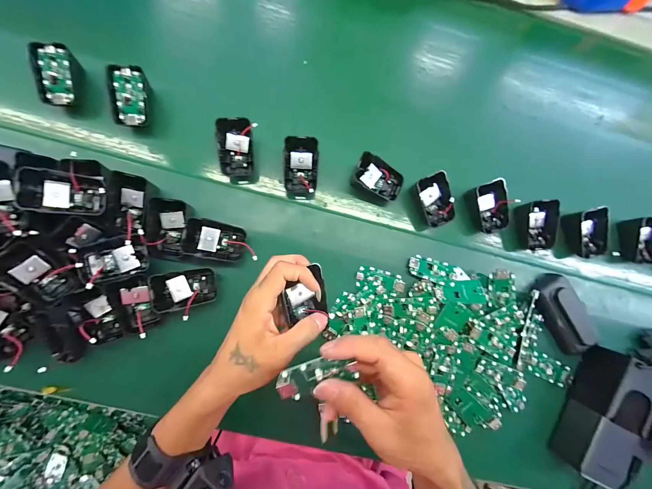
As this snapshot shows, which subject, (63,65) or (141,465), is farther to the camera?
(63,65)

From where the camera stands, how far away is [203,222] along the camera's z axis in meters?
0.34

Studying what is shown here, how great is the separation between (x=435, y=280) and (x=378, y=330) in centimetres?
10.0

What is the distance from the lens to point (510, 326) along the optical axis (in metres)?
0.36

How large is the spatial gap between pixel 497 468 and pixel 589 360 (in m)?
0.20

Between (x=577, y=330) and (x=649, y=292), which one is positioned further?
(x=649, y=292)

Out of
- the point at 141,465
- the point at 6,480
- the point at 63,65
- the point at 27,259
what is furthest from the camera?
the point at 6,480

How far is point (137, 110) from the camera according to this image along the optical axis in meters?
0.36

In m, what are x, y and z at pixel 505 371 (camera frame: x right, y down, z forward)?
(0.233, 0.165, 0.371)

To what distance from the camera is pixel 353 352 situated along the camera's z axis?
0.668 ft

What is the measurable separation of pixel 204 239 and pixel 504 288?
38.5 centimetres

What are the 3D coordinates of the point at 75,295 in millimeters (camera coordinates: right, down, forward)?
(-280, 57, 319)

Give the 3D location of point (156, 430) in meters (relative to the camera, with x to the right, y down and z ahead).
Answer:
(-0.150, 0.166, 0.254)

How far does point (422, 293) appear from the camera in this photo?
1.219 ft

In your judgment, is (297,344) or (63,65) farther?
(63,65)

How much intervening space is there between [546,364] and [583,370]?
0.05 metres

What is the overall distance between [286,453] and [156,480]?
17.7cm

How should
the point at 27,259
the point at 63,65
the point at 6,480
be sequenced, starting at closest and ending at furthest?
the point at 27,259 < the point at 63,65 < the point at 6,480

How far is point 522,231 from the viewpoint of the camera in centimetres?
39.9

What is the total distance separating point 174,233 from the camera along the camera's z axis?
348 millimetres

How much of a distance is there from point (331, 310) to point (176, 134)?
2.045ft

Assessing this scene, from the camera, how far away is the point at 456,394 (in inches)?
14.68

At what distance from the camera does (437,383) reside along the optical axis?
36.2 cm
